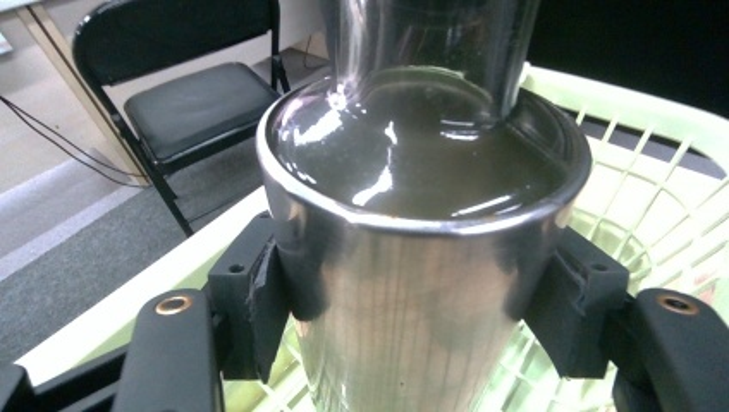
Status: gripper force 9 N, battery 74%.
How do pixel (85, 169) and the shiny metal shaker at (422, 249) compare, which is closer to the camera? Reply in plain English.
The shiny metal shaker at (422, 249) is nearer.
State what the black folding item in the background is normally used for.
Sitting on.
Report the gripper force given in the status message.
9 N
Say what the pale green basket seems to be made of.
It seems to be made of plastic.
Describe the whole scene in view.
A black two-jawed gripper is holding a shiny metal cylinder with a narrower, dark, glossy upper part. Below it is a pale green basket with open slats. A black folding chair stands on a grey carpeted floor in the background.
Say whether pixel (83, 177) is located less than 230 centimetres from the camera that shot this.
yep
